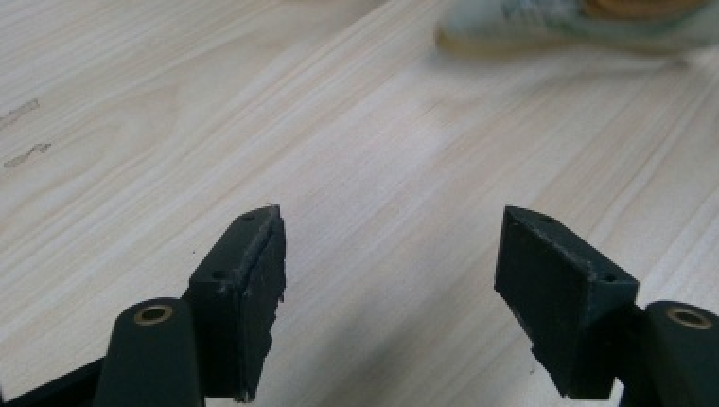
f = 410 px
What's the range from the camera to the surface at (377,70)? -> ~0.190 metres
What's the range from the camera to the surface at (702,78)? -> ~0.186 metres
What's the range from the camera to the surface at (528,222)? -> ~0.091 metres
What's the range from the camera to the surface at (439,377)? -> ~0.129 metres
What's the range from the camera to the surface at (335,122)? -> ~0.176 metres
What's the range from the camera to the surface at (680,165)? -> ~0.165 metres
